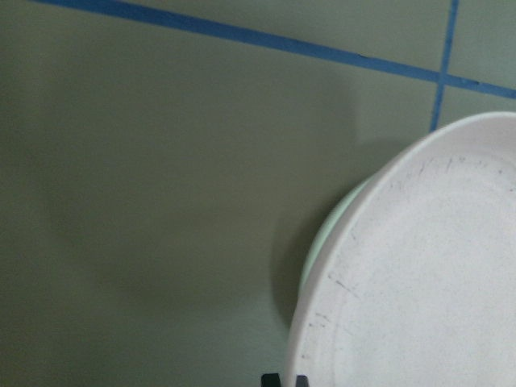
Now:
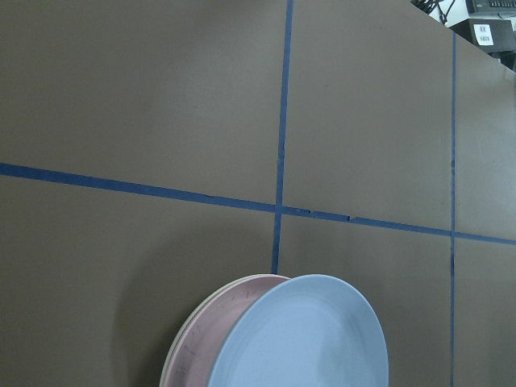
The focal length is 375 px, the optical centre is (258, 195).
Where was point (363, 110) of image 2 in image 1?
out of view
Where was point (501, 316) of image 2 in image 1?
out of view
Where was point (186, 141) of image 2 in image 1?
out of view
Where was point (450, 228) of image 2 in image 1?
out of view
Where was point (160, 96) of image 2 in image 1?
out of view
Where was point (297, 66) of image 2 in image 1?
out of view
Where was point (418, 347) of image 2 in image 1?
out of view
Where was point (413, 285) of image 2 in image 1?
out of view
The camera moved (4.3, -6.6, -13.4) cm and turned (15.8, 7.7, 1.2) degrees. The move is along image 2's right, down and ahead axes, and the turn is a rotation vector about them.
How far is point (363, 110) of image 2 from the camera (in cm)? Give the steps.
Match in image 1: out of view, so can't triangulate
Depth by eye: about 56.8 cm
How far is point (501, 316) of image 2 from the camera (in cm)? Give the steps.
Match in image 1: out of view, so can't triangulate
Depth by eye: about 74.7 cm
